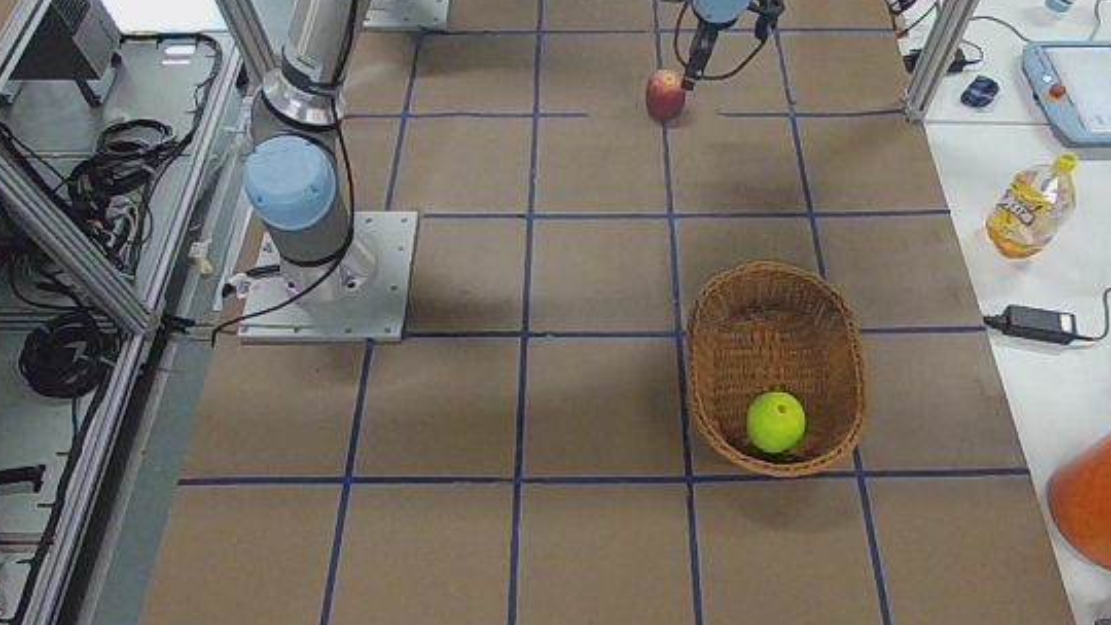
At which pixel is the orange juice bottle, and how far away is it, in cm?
(1033, 210), 126.3 cm
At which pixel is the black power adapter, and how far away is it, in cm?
(1033, 323), 125.6 cm
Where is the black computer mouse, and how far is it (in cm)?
(982, 91), 152.9 cm
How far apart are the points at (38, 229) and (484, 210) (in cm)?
103.6
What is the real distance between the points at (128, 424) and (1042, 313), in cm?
203.2
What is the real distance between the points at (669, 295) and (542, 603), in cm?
52.0
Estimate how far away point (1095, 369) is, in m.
1.23
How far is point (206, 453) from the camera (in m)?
1.08
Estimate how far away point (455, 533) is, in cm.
102.5
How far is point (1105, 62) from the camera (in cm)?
156.8
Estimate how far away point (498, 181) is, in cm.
134.1
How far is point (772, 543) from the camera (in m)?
1.01
